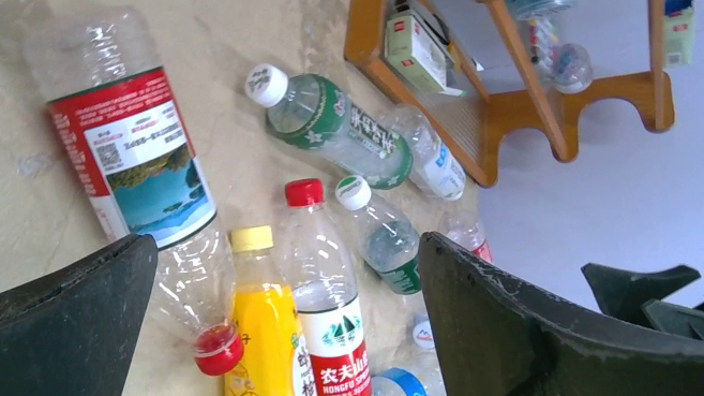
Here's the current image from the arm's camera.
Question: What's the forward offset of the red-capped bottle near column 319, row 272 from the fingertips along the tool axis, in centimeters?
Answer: Approx. 10.2cm

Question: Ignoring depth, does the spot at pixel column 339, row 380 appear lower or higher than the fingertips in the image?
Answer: Lower

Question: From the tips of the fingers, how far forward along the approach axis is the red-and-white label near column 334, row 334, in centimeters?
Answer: Approx. 6.4cm

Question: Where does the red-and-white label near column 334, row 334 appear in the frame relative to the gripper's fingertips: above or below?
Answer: Below

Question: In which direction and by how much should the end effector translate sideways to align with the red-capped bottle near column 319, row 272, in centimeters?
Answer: 1.6cm right

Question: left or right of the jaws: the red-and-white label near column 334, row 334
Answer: Right

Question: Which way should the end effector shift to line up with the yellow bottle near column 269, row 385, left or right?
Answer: Left

